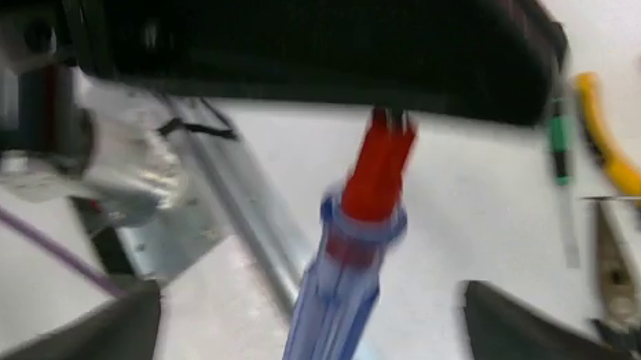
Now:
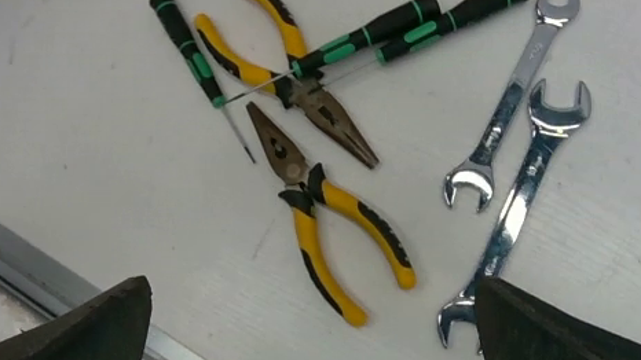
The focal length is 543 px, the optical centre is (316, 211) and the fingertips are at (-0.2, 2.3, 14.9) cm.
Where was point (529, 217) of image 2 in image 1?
out of view
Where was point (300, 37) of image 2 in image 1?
out of view
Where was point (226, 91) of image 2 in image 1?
[578, 175]
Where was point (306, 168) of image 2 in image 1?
out of view
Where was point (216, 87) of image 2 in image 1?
[567, 163]
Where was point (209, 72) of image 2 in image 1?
[570, 145]
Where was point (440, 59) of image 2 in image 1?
out of view
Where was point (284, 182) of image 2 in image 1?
[606, 310]
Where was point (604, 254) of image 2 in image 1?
out of view
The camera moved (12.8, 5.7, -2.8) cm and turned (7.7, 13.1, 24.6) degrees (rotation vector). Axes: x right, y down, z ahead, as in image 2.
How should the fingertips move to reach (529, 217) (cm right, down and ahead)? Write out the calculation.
Match in image 1: out of view, so can't triangulate
Estimated depth ≈ 31.4 cm
Right of the camera = (x - centre x) * depth / focal length = (529 - 316) * 31.4 / 543 = 12.3 cm
Down from the camera = (y - centre y) * depth / focal length = (217 - 211) * 31.4 / 543 = 0.3 cm
Offset = (right, down, depth) - fingertips = (12.3, 0.3, 31.4) - (-0.2, 2.3, 14.9) = (12.5, -2.0, 16.5) cm
Between the fingers? no
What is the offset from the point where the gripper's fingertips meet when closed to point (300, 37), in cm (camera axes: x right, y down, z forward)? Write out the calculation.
Match in image 1: out of view, so can't triangulate
Estimated depth ≈ 35.8 cm
Right of the camera = (x - centre x) * depth / focal length = (300 - 316) * 35.8 / 543 = -1.1 cm
Down from the camera = (y - centre y) * depth / focal length = (37 - 211) * 35.8 / 543 = -11.5 cm
Offset = (right, down, depth) - fingertips = (-1.1, -11.5, 35.8) - (-0.2, 2.3, 14.9) = (-0.9, -13.8, 20.9) cm
Between the fingers? no
